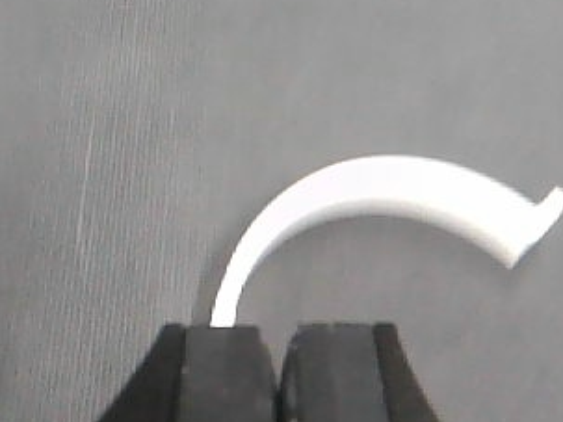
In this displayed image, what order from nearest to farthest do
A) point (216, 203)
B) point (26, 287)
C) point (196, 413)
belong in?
point (196, 413)
point (26, 287)
point (216, 203)

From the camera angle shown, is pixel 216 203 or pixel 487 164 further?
pixel 487 164

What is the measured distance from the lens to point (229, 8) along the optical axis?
443 mm

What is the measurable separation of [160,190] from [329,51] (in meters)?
0.11

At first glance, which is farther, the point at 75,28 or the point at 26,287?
the point at 75,28

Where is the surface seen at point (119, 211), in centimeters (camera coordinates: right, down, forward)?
(-6.8, 0.0, 38.6)

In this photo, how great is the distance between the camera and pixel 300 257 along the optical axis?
394 millimetres

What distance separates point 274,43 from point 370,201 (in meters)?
0.09

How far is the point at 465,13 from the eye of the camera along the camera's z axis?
47.2 centimetres

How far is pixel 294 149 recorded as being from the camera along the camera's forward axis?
41.6 centimetres

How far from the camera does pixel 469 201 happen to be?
0.41m

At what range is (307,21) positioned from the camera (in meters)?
0.45

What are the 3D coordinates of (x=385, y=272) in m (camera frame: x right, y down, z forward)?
(0.044, 0.026, 0.399)

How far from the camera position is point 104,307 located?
367mm

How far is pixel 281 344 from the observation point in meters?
0.37

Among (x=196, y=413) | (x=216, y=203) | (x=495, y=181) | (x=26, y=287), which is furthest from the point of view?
(x=495, y=181)

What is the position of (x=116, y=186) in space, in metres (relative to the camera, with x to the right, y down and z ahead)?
(-0.070, -0.010, 0.390)

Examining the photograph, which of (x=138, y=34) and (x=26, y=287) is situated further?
(x=138, y=34)

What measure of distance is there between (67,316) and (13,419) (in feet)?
0.14

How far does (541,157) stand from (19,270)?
0.805 ft

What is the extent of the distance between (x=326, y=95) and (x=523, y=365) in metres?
0.15

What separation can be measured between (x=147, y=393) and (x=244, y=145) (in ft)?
1.04

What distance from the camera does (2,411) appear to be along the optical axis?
1.126 feet
